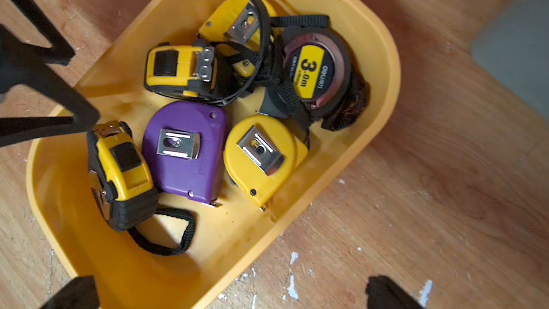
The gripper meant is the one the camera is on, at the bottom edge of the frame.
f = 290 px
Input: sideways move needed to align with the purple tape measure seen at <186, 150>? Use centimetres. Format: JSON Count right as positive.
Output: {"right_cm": -3.7}
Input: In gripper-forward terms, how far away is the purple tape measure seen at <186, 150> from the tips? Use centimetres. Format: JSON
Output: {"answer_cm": 12.7}
